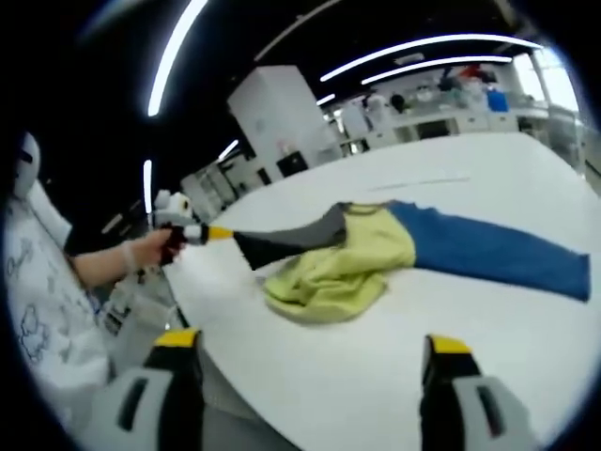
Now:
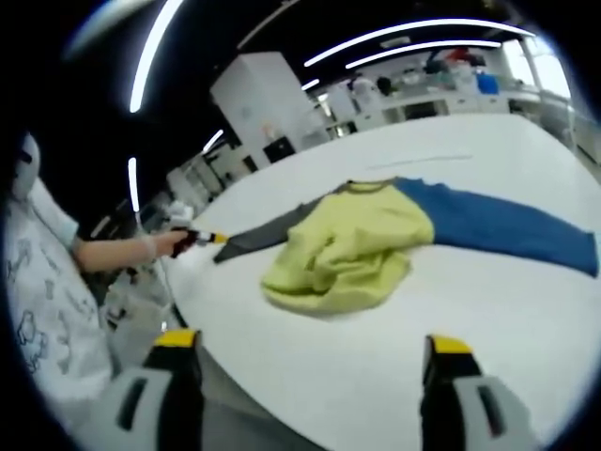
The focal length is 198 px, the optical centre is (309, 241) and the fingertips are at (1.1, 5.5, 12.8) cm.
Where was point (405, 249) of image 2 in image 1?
[386, 271]
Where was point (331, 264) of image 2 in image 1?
[314, 281]
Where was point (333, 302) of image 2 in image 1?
[312, 312]
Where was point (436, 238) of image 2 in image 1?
[417, 261]
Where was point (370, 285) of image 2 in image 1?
[347, 301]
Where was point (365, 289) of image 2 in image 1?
[341, 305]
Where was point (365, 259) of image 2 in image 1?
[346, 279]
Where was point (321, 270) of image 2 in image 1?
[305, 286]
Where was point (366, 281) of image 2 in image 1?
[344, 298]
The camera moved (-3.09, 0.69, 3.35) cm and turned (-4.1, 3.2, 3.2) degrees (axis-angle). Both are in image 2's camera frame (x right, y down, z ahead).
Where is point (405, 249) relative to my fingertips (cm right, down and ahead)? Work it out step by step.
In image 1: (386, 271)
Lens distortion: too large to triangulate
Depth ≈ 24.9 cm
Right of the camera ≈ 13.3 cm
Down from the camera ≈ 1.1 cm
From the fingertips = (right, down, depth) − fingertips = (13.3, 1.1, 24.9) − (1.1, 5.5, 12.8) = (12.2, -4.4, 12.1) cm
Is that point where the fingertips would close? no
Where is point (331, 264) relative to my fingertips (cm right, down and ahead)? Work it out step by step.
In image 1: (314, 281)
Lens distortion: small
Corrected for the turn = (314, 281) rotated by (4.1, -3.2, -3.2) degrees = (305, 266)
Shift in x = 305 − 331 = -26 px
Pixels from centre = 305 − 309 = -4 px
Depth = (focal length × move right − pixels from centre × move ahead) ÷ shift = (198 × (-3.09) − (-4) × 3.35) ÷ (-26) = (-611.82 − (-13.4)) ÷ (-26) = -598.42 ÷ (-26) = 23.0 cm
Right of the camera = (x − centre x) × depth ÷ focal length = (331 − 309) × 23.0 ÷ 198 = 2.6 cm
Down from the camera = (y − centre y) × depth ÷ focal length = (264 − 241) × 23.0 ÷ 198 = 2.7 cm
From the fingertips = (right, down, depth) − fingertips = (2.6, 2.7, 23.0) − (1.1, 5.5, 12.8) = (1.5, -2.8, 10.2) cm
Is that point where the fingertips would close? no
